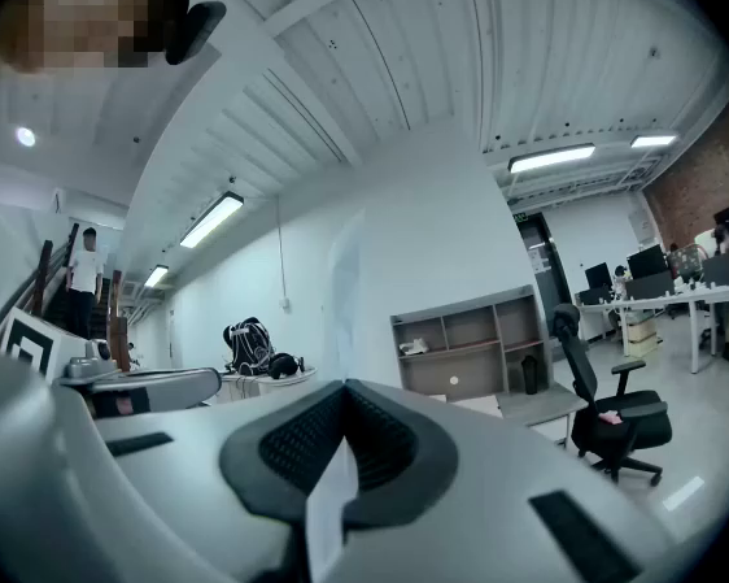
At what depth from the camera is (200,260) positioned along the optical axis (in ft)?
8.722

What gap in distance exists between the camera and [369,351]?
55.99 inches

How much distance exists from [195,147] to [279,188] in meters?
0.977

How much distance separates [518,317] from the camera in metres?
1.037

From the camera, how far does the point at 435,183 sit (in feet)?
4.409

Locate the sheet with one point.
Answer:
[328, 503]

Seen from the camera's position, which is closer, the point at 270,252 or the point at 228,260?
the point at 270,252

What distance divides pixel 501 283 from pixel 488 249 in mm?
233

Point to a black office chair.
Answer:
(611, 412)

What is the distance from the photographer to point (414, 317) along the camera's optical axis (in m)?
1.293

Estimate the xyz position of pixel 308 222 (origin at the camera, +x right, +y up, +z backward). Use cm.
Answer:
(-53.8, 66.3, -177.2)

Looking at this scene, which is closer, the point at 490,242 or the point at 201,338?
the point at 490,242

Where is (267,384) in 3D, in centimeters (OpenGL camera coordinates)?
(-59.0, -58.6, -107.0)

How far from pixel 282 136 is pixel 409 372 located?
2.134 metres

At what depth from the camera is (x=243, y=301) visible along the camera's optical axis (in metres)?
2.037

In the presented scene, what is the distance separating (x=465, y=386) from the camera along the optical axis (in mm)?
1141

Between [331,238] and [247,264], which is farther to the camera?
[247,264]

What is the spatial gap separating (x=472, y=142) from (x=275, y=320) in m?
2.365

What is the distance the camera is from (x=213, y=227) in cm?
167.1
